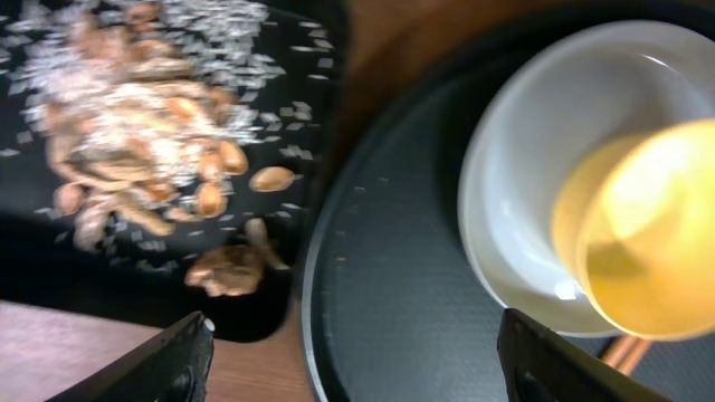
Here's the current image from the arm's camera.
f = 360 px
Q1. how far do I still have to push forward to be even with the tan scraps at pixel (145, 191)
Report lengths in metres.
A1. Approx. 0.11 m

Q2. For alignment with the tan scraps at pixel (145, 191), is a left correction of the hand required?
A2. Yes

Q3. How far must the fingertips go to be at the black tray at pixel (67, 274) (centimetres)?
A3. Approx. 20 cm

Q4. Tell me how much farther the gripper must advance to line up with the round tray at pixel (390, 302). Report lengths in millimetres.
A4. Approx. 113 mm

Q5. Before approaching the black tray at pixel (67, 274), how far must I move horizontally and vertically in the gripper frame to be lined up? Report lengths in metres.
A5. Left by 0.16 m and down by 0.05 m

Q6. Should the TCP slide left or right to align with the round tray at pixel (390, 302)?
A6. Right

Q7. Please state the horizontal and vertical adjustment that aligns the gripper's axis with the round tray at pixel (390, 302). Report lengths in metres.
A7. Right by 0.02 m and down by 0.09 m

